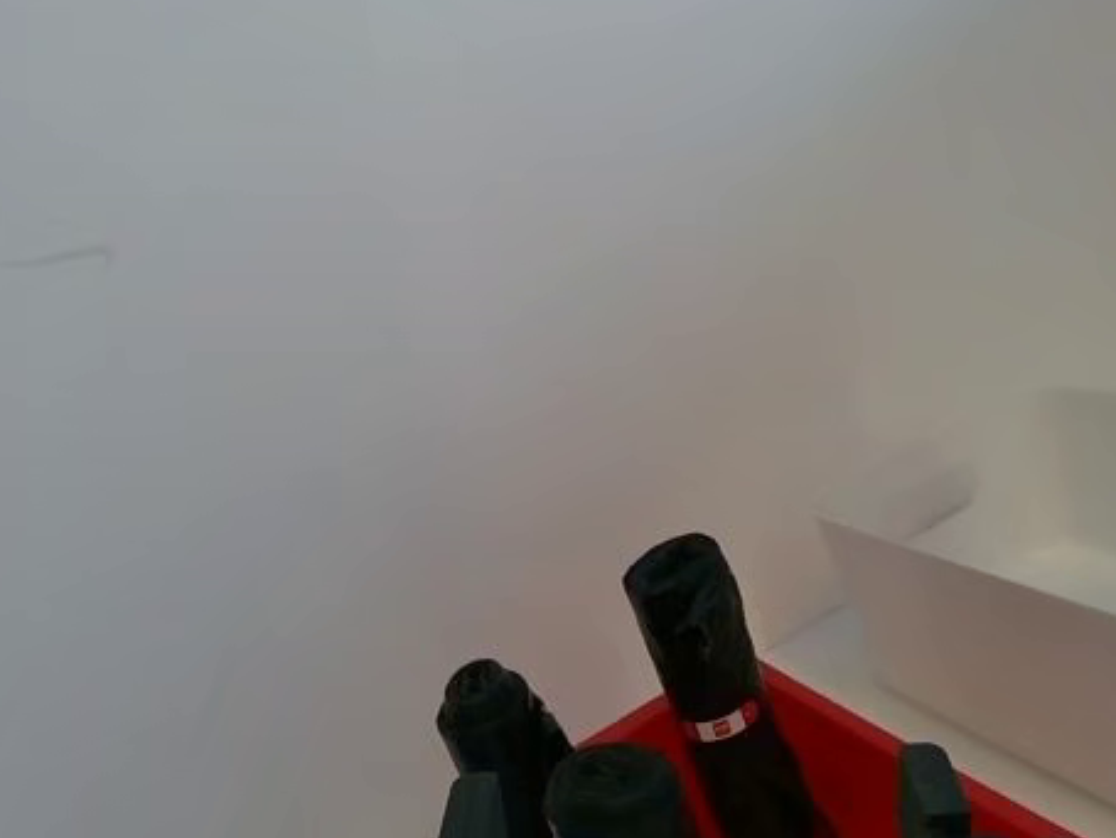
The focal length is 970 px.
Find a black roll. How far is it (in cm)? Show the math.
Location: (682, 586)
Endpoints: (679, 719), (762, 687)
Size in pixels = √((762 - 679)² + (719 - 687)²) = 89 px
Actual size ≈ 3.8 cm
Depth = focal length × actual size / size in pixels = 970 × 3.8 / 89 = 41.4 cm
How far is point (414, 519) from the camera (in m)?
0.495
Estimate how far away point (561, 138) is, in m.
0.499
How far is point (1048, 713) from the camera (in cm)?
42.7
